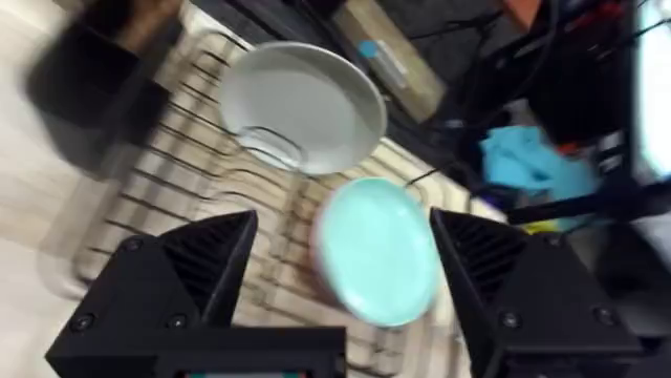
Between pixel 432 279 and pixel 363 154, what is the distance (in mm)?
179

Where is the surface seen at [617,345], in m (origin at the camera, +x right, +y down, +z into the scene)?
(0.078, 0.046, 0.108)

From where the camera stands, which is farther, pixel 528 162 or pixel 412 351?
pixel 528 162

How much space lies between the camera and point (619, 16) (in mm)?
1813

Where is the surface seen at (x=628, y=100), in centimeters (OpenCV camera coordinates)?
(110.6, -32.0, 146.7)

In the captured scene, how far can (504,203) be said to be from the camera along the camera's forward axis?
1.889 metres

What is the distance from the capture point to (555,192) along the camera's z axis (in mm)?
2042

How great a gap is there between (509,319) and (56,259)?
1.217 ft

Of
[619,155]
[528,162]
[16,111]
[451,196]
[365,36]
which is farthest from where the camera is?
[528,162]

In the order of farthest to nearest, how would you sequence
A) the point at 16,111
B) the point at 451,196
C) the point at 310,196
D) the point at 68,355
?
the point at 451,196
the point at 310,196
the point at 16,111
the point at 68,355

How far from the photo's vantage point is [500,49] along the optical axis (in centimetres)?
261.7

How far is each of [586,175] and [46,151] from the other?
2.447m

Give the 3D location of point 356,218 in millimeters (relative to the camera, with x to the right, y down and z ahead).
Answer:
(20, 42, 460)

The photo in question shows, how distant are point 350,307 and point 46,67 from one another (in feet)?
1.076

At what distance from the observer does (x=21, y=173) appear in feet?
1.098

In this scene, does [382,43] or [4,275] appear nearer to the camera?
[4,275]

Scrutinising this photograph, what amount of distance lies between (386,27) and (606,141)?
4.671ft

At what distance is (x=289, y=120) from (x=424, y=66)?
6.117 ft

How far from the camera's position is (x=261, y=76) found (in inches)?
15.83

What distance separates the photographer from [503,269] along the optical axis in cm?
14.3

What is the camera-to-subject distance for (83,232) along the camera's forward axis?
13.77 inches

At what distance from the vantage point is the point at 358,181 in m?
0.455

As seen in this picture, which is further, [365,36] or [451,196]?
[365,36]
